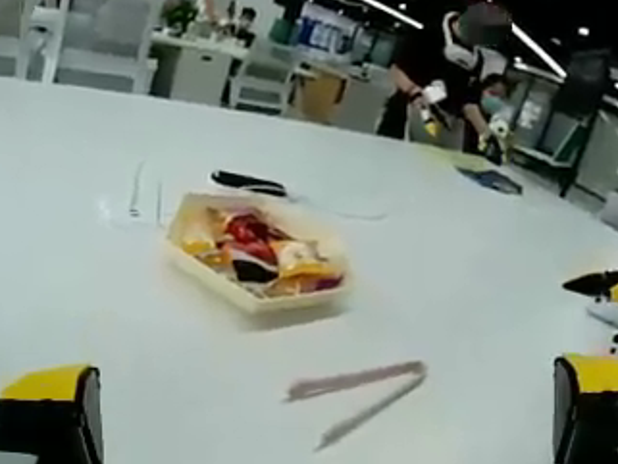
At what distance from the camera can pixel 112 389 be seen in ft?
0.796

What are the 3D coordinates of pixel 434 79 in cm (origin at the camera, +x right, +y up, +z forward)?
(50.0, 59.6, 148.7)

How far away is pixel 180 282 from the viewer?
375mm

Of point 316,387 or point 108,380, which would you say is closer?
point 108,380

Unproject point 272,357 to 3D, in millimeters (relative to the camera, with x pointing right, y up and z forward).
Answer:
(-31, -105, 331)

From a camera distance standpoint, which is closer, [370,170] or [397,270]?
[397,270]

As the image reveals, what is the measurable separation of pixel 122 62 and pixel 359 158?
4.005 ft

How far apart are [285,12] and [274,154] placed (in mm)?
3491

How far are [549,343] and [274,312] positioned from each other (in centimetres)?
37.3

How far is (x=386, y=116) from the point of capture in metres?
1.702

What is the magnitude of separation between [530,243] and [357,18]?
17.185 ft

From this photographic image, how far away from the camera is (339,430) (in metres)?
0.280

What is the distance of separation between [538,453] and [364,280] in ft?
0.946

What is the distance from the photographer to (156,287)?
0.355 metres

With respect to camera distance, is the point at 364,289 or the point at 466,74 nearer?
the point at 364,289

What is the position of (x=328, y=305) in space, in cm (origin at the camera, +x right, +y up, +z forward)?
(2.0, -7.7, 42.2)

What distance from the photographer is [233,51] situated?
276.0cm

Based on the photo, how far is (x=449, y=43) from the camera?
149.2 cm

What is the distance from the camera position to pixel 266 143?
88.5 cm

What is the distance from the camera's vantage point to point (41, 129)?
54.7 centimetres

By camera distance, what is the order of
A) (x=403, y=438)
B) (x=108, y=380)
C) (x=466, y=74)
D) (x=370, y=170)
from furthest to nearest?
(x=466, y=74) → (x=370, y=170) → (x=403, y=438) → (x=108, y=380)

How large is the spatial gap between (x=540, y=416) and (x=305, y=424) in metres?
0.246

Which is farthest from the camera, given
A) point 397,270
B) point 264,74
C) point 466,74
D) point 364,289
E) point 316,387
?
point 264,74
